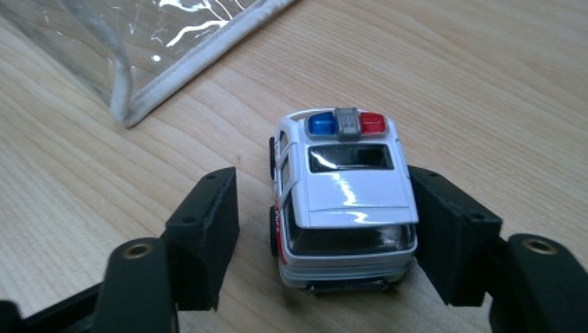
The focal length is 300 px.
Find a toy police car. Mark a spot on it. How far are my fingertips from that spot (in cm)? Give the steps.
Where the fingertips would meet: at (317, 184), depth ~ 11.2 cm
Toy police car: at (343, 201), depth ~ 6.9 cm
Forward = object depth - fingertip depth = 6.9 - 11.2 = -4.3 cm
Right of the fingertips ~ 0.3 cm
Down from the fingertips ~ 0.2 cm
Straight-line distance = sqrt(forward**2 + right**2 + down**2) = sqrt((-4.3)**2 + 0.3**2 + 0.2**2) = 4.3 cm
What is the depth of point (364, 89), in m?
0.143
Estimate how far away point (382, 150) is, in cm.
7.9
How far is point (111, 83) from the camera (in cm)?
14.3
